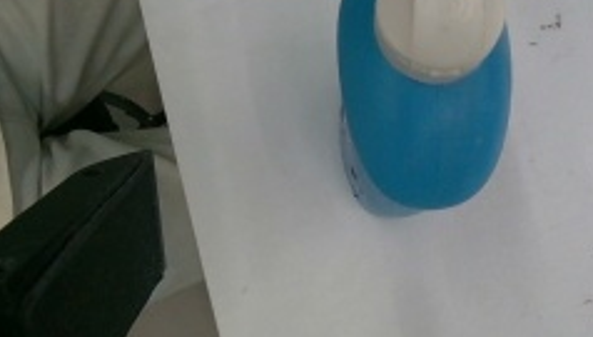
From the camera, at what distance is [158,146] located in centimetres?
50.3

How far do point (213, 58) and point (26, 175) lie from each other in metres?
0.227

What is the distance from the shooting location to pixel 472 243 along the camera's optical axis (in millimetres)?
311

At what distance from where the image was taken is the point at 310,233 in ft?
1.053

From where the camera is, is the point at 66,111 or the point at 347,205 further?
the point at 66,111

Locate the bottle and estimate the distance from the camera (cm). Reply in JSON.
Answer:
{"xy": [422, 118], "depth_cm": 14.8}

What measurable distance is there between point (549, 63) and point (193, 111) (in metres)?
0.220

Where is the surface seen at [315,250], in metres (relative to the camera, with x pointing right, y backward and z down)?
(0.012, -0.320, 0.048)

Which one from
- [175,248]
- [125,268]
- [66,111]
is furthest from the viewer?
[66,111]

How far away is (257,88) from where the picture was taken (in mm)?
332

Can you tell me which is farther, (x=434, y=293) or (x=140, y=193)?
(x=434, y=293)

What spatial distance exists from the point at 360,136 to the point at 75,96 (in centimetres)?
44.7

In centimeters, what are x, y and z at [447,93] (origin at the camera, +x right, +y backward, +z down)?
(4.1, -14.4, -2.0)

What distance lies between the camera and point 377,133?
0.507 ft

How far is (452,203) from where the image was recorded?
0.169m

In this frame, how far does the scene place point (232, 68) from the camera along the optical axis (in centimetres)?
33.5

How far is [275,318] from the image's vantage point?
31.8cm

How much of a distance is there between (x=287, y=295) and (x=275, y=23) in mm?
164
